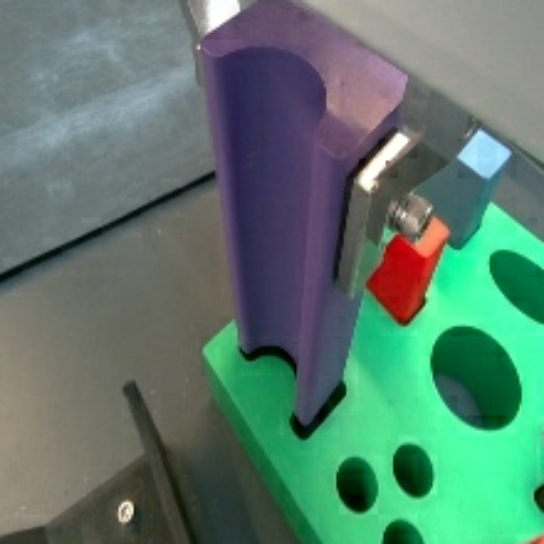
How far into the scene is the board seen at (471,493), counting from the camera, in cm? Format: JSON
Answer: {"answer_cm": 20.0}
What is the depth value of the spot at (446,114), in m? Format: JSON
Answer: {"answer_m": 0.093}
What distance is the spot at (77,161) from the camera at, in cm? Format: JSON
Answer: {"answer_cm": 34.0}
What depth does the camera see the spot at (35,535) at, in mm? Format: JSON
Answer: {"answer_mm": 225}
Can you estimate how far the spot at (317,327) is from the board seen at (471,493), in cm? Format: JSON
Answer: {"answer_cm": 12.1}
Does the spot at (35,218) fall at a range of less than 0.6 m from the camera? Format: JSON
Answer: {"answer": true}
